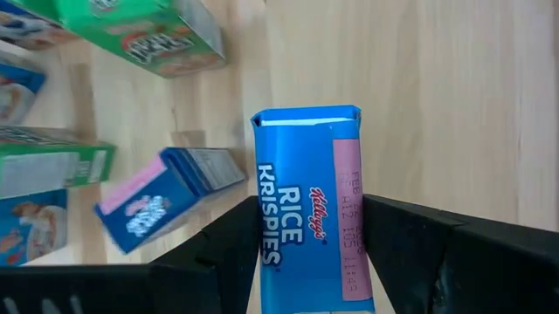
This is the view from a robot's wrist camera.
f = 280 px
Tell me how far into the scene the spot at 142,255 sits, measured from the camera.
The spot at 142,255 sits about 12.9 inches away.
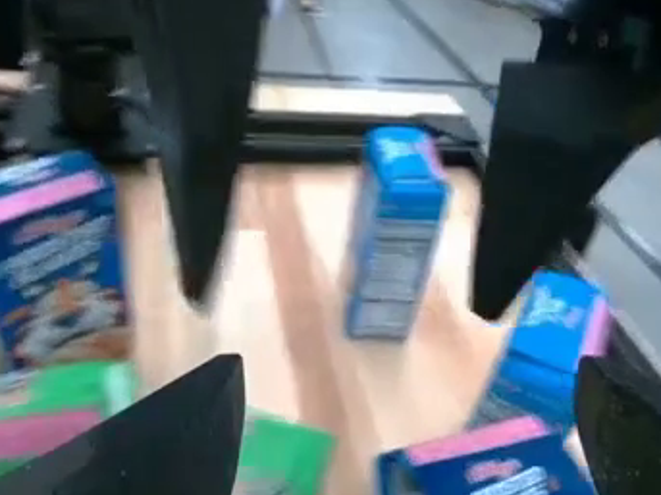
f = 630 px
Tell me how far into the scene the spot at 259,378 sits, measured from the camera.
The spot at 259,378 sits about 15.2 inches away.
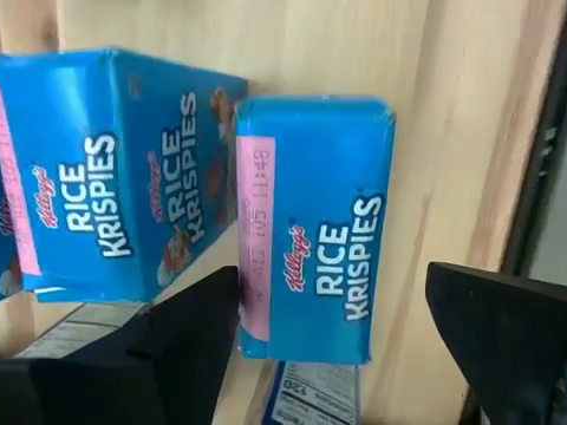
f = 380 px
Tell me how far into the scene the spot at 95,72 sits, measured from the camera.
The spot at 95,72 sits about 4.1 inches away.
